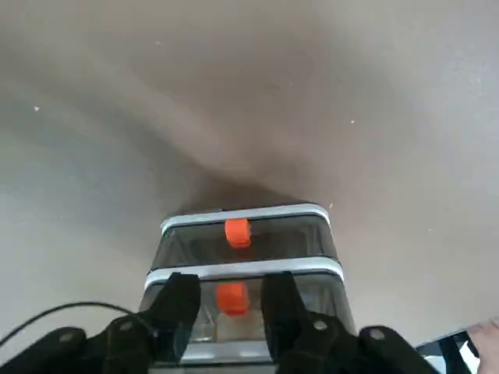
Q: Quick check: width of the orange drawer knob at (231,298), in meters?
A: 0.017 m.
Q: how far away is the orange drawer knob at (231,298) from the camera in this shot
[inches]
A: 6.3 in.
